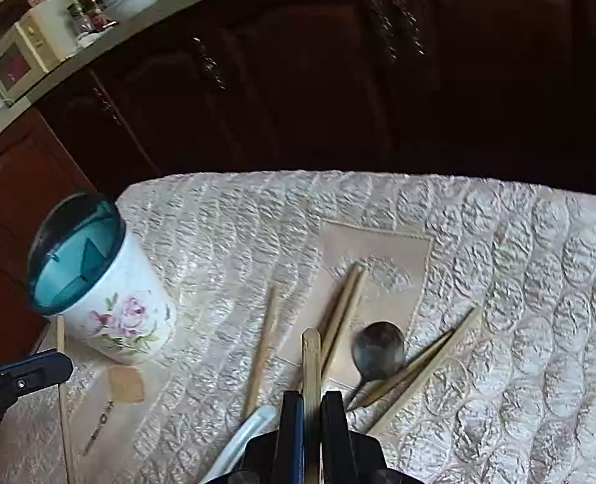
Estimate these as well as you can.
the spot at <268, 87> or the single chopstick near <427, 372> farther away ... The spot at <268, 87>
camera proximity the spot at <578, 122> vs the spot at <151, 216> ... The spot at <151, 216>
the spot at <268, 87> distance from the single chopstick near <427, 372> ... 74.4 cm
